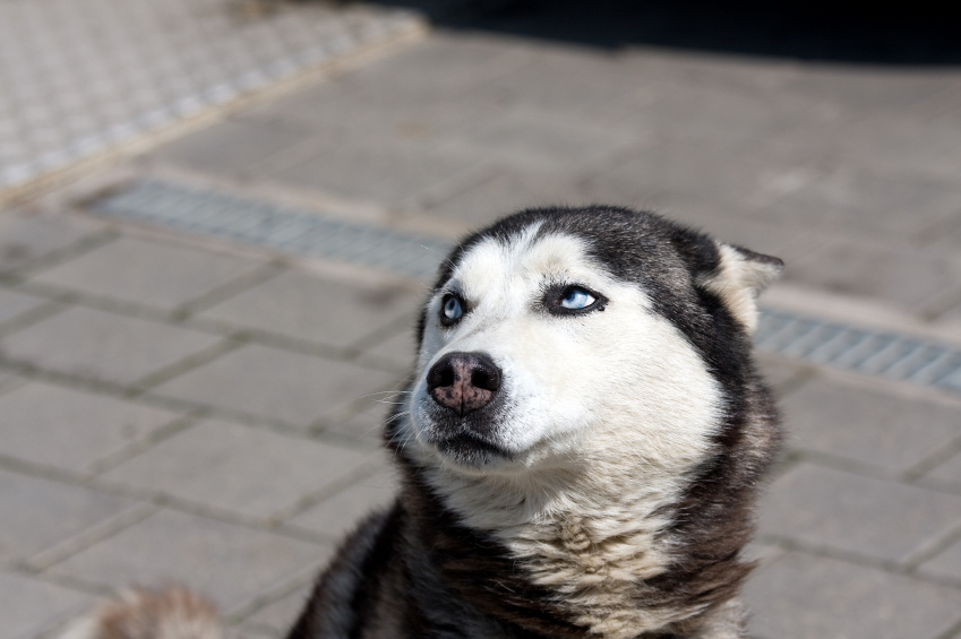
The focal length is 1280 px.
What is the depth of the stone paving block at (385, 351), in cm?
547.3
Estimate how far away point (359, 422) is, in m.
5.010
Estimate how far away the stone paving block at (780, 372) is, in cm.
530.1
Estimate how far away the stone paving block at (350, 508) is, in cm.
454.7
